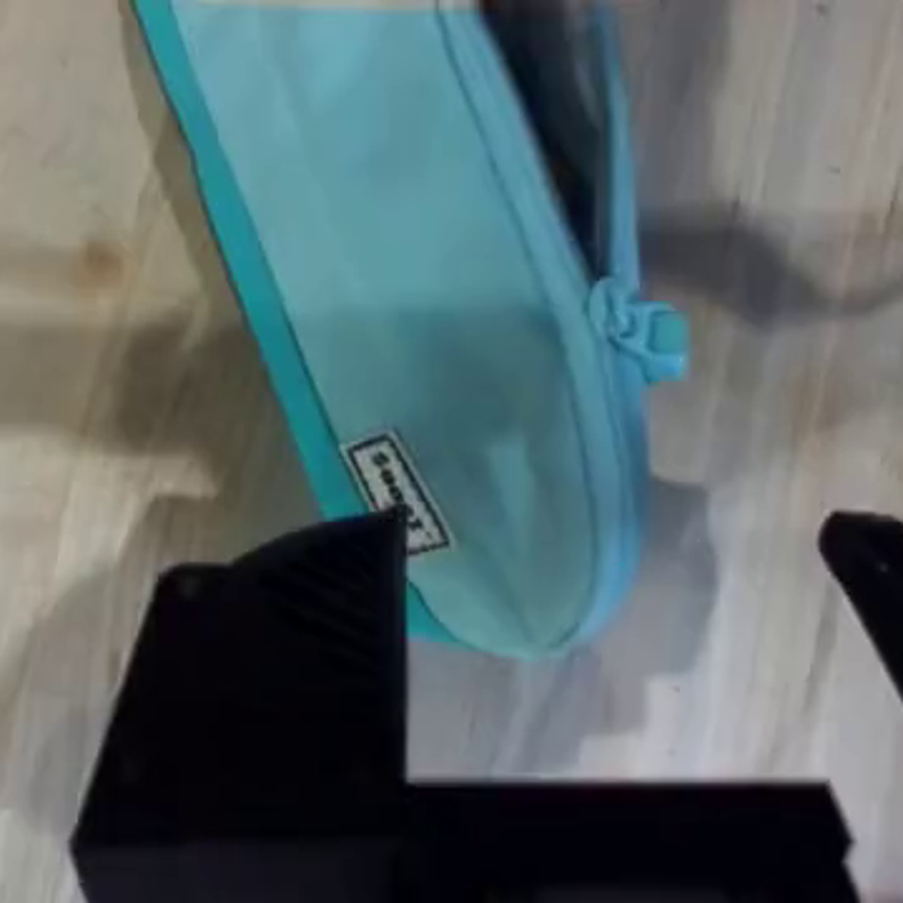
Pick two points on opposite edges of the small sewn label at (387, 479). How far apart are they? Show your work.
Actual size ≈ 3.2 cm
Edges: (366, 441), (428, 550)
Apparent size = √((428 − 366)² + (550 − 441)²) = 125 px
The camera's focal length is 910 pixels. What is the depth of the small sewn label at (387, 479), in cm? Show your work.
Depth = focal length × actual size ÷ apparent size = 910 × 3.2 ÷ 125 = 23.3 cm
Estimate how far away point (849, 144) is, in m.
0.318
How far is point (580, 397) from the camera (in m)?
0.193
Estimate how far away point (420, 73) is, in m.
0.189
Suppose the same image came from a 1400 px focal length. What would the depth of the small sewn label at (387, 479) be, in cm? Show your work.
Depth = focal length × actual size ÷ apparent size = 1400 × 3.2 ÷ 125 = 35.8 cm
